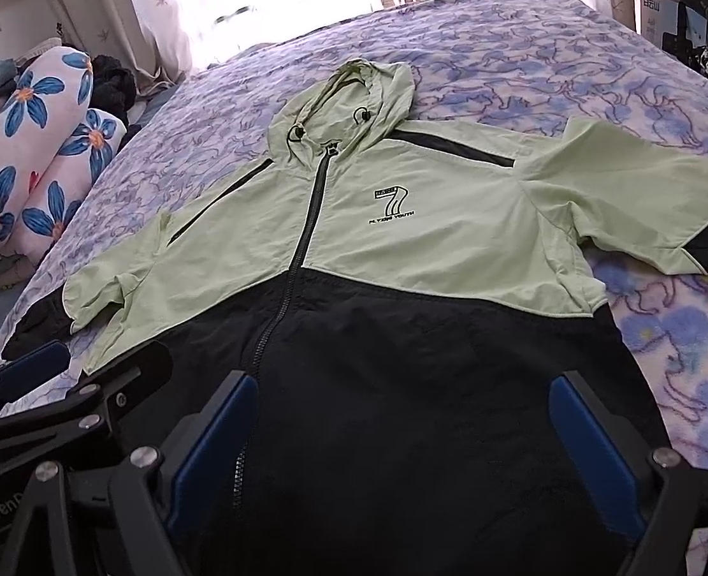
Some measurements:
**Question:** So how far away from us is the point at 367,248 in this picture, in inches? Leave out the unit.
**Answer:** 15.0

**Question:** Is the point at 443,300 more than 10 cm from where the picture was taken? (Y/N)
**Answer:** Y

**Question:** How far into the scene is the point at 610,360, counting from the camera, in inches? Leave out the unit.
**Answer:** 8.2

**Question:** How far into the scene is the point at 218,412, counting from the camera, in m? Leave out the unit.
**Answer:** 0.096

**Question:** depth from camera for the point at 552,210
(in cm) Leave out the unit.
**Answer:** 31.9

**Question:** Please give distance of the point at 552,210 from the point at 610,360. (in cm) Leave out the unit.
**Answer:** 16.5

